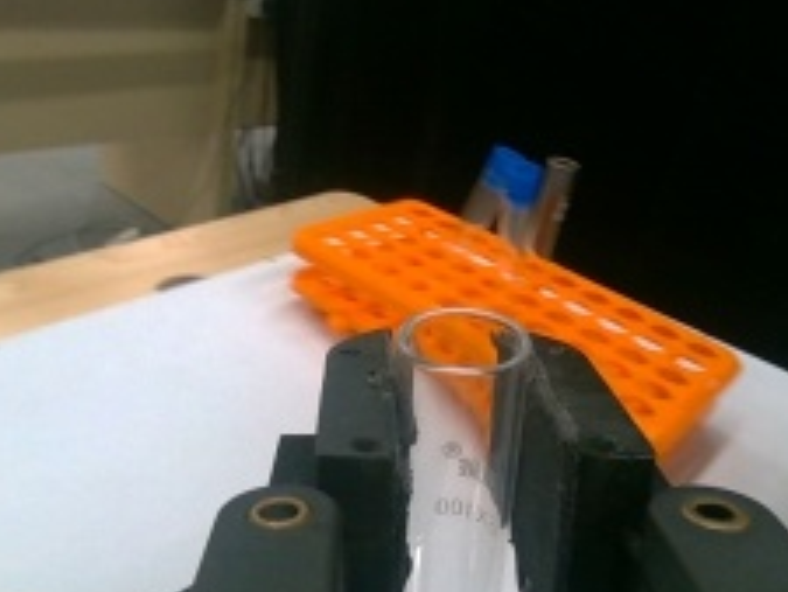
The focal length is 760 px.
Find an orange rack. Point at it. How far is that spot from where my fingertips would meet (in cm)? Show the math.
Where the fingertips would meet: pixel (438, 398), depth ~ 11.2 cm
Orange rack: pixel (404, 260), depth ~ 45.1 cm
Ahead = object depth - fingertip depth = 45.1 - 11.2 = 33.9 cm
Right of the fingertips ~ 1.0 cm
Down from the fingertips ~ -7.6 cm
Total distance = sqrt(ahead**2 + right**2 + down**2) = sqrt(33.9**2 + 1.0**2 + (-7.6)**2) = 34.8 cm
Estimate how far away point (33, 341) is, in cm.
40.0
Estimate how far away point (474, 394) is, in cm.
9.3
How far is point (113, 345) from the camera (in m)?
0.411
